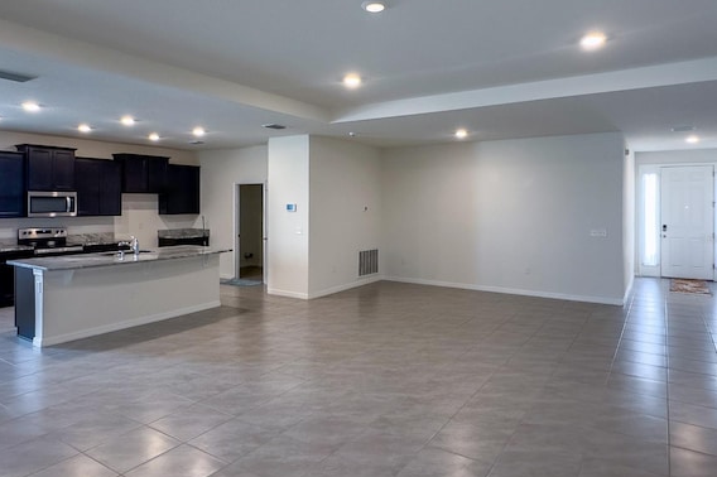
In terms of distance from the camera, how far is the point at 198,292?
6.95 metres

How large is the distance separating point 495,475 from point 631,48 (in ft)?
12.0

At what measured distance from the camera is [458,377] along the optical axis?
433cm

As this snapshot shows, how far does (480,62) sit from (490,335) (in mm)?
3031

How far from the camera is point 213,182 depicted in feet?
33.1

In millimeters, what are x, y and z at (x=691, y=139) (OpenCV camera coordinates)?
(5684, -1696, 8636)

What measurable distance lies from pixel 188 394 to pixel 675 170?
10.6 meters

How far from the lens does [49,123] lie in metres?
6.79

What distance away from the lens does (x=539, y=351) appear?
5.15 metres

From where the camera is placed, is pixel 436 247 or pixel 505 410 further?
pixel 436 247

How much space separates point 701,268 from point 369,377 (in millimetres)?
9081

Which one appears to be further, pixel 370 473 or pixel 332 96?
pixel 332 96

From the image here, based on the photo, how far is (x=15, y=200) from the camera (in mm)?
7363

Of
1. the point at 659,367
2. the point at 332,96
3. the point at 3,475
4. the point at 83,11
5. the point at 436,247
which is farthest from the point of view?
the point at 436,247

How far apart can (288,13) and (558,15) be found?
1.91 metres

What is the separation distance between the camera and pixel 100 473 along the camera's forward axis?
2674 millimetres

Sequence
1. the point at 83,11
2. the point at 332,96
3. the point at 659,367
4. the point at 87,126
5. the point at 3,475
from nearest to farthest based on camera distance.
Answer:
the point at 3,475
the point at 83,11
the point at 659,367
the point at 332,96
the point at 87,126

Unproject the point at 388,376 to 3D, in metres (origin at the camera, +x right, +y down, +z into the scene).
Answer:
(0.26, 1.22, 4.34)

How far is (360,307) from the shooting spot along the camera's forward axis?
7.34 m

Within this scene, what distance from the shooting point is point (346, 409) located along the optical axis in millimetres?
3612

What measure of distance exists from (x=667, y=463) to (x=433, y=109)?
4.28 m

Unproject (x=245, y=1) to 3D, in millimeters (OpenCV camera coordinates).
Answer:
(-751, -1570, 3238)

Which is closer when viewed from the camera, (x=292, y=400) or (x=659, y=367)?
(x=292, y=400)
